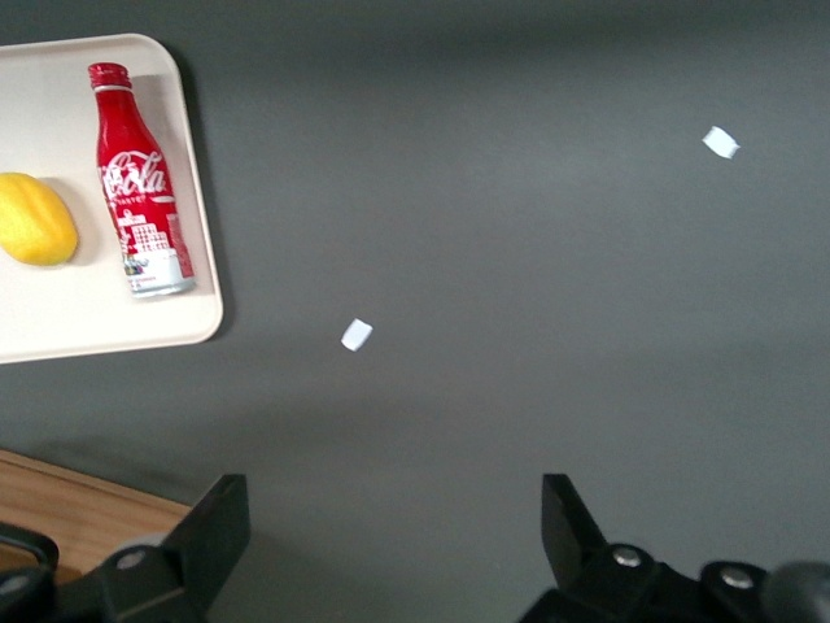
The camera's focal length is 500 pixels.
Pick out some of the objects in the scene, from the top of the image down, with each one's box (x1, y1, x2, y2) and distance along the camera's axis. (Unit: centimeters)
- white tray: [0, 34, 223, 363], 46.5 cm
- red coca-cola bottle: [88, 62, 196, 297], 39.8 cm
- white paper piece: [703, 126, 741, 160], 45.0 cm
- yellow lemon: [0, 173, 78, 266], 41.0 cm
- white paper piece: [341, 318, 374, 352], 47.8 cm

